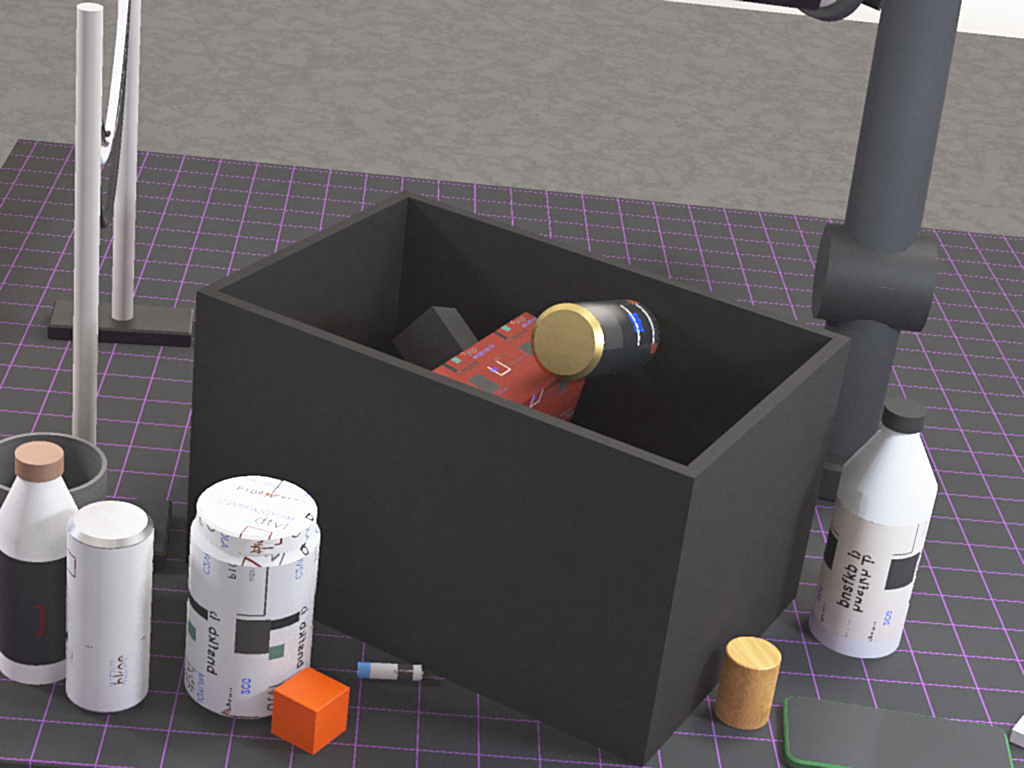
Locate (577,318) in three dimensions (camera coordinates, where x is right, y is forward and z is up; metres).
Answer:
(0.045, 1.324, 0.045)

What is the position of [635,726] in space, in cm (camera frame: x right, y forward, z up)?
(8.0, 126.6, -22.3)

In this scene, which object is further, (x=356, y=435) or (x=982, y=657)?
(x=982, y=657)

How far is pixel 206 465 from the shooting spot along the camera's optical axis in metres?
1.383

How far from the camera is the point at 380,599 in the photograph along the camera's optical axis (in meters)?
1.342

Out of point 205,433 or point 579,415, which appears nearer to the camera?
point 205,433

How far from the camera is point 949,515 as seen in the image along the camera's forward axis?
5.314 feet

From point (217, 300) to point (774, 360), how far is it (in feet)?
1.316

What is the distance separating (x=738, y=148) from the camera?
4.696 meters

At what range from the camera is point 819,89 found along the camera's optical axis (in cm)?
518.3

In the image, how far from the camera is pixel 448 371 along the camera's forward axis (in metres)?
1.378

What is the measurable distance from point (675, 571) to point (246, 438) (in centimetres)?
33.1

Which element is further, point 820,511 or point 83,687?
point 820,511

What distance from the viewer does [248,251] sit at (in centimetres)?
193.4

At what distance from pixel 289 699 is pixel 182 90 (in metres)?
3.552

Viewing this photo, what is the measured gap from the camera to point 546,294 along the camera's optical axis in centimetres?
148.9

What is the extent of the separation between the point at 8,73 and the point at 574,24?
1.641 metres
